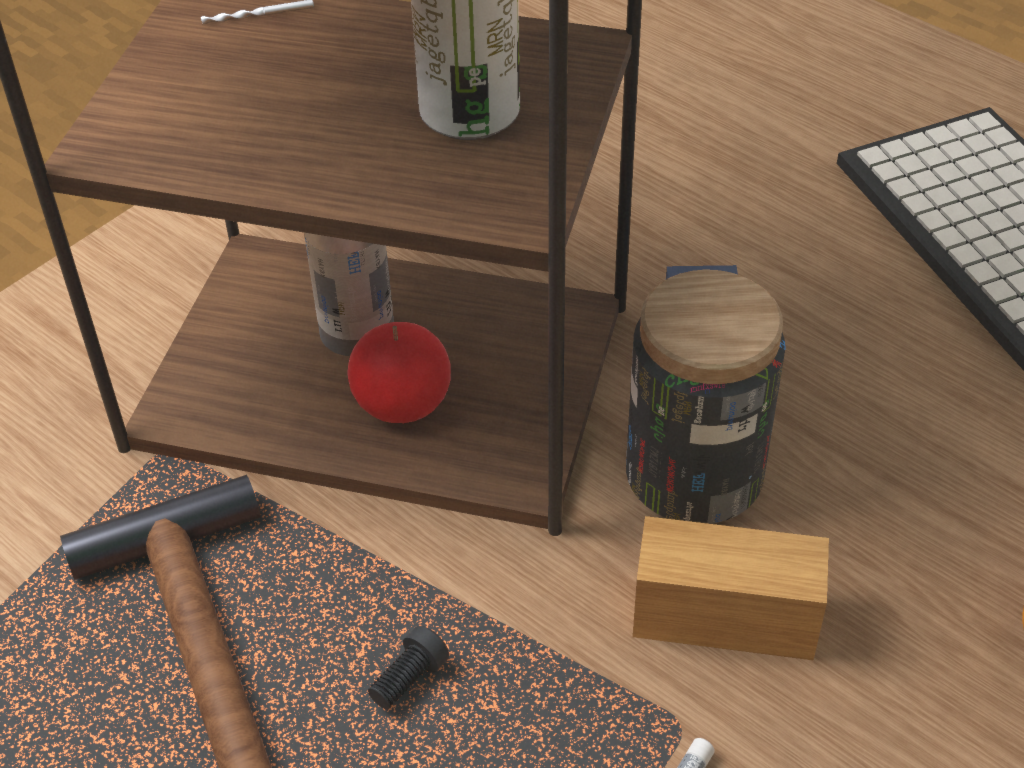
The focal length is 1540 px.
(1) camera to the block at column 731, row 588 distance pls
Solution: 80.5 cm
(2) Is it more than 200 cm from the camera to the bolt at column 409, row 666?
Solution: no
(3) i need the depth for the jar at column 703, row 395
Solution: 81.4 cm
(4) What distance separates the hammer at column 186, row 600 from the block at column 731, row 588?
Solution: 29.4 cm
